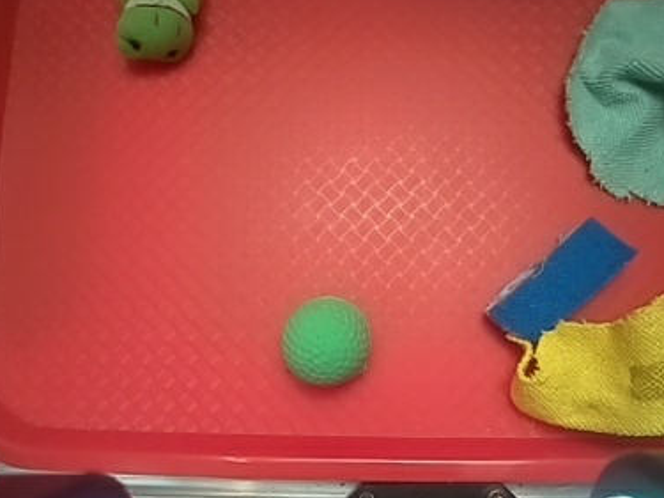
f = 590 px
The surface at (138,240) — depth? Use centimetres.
30.6
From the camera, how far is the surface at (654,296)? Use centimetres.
27.9
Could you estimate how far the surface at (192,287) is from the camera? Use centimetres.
29.9
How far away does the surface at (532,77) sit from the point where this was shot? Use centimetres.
30.6
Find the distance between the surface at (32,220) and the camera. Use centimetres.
31.2
